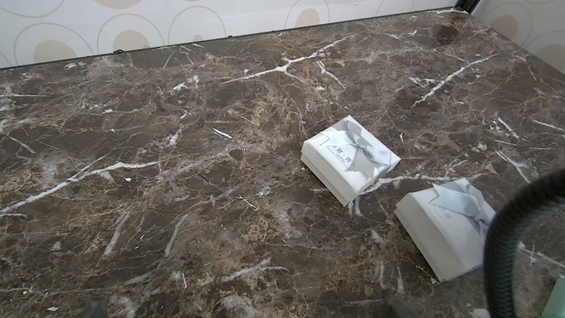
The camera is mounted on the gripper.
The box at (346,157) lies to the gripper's right.
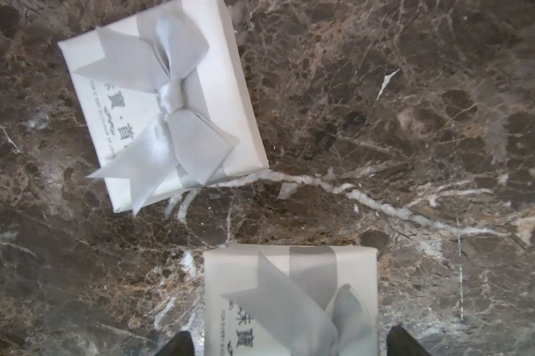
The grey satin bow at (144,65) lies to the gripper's left.
